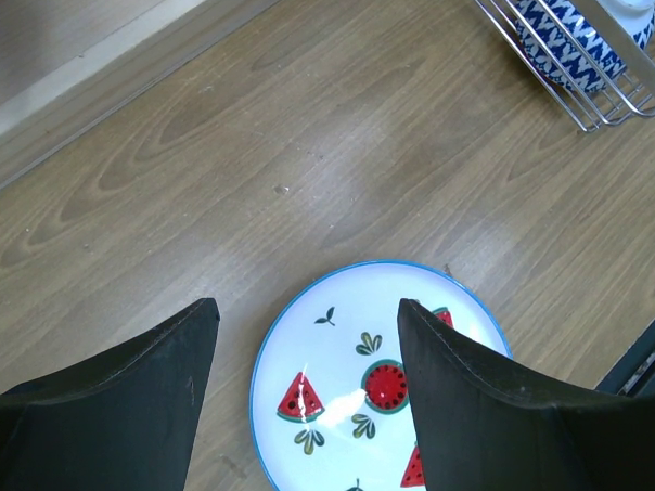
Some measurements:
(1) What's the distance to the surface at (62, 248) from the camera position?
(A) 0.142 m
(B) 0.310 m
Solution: B
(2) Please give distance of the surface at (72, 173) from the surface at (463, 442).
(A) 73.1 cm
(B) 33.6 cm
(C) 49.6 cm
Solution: B
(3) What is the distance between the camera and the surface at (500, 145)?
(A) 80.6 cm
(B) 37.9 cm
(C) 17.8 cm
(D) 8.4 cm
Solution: B
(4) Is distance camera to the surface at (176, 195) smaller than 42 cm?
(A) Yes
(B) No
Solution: A
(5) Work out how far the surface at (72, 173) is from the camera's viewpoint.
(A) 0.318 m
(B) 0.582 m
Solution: A
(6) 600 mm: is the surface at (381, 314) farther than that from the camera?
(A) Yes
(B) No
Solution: B
